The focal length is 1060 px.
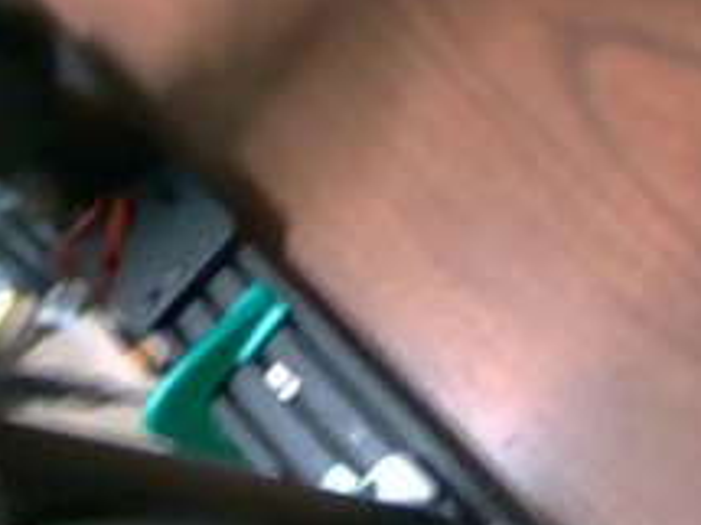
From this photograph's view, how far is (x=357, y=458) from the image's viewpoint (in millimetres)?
444

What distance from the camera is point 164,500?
11.12 inches

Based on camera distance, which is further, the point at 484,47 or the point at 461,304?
the point at 484,47

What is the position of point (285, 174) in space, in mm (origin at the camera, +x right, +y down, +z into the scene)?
(-30, -44, 525)

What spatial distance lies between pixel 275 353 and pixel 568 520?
0.470 feet

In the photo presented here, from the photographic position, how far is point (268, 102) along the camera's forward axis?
1.779ft

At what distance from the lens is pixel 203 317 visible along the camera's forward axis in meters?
0.495

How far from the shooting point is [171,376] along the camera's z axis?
46.6cm

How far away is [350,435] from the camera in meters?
0.448

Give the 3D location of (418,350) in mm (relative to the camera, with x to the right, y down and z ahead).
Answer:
(31, 37, 465)

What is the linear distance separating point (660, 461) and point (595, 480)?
2.7cm

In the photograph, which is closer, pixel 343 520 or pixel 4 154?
pixel 343 520

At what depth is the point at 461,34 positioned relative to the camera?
19.72 inches

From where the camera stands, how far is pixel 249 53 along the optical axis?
557mm

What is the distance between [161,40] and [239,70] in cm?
5.9

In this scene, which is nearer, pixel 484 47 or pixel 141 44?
pixel 484 47

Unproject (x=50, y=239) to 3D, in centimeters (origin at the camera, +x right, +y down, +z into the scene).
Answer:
(-13.7, -1.2, 51.7)

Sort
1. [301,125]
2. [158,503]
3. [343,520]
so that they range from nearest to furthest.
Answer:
[158,503]
[343,520]
[301,125]

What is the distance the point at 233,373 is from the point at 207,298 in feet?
0.135

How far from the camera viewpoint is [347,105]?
51.9cm

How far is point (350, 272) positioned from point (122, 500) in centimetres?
23.5

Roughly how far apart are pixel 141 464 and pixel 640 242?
9.30 inches

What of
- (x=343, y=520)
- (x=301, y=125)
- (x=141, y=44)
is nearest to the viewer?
(x=343, y=520)
